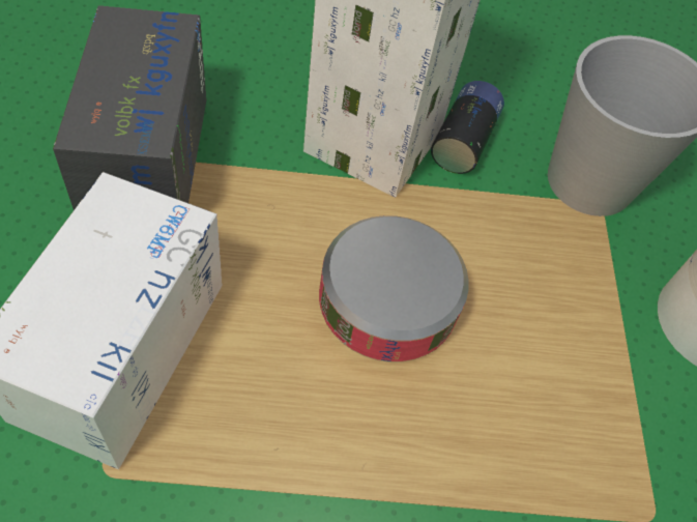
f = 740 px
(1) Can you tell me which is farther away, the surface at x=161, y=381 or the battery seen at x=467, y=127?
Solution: battery seen at x=467, y=127
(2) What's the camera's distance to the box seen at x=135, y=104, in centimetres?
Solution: 42.1
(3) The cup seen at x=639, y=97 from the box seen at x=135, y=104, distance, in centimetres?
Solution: 32.4
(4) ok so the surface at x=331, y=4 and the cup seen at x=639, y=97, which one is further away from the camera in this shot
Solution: cup seen at x=639, y=97
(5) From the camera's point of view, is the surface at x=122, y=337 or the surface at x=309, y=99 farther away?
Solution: surface at x=309, y=99
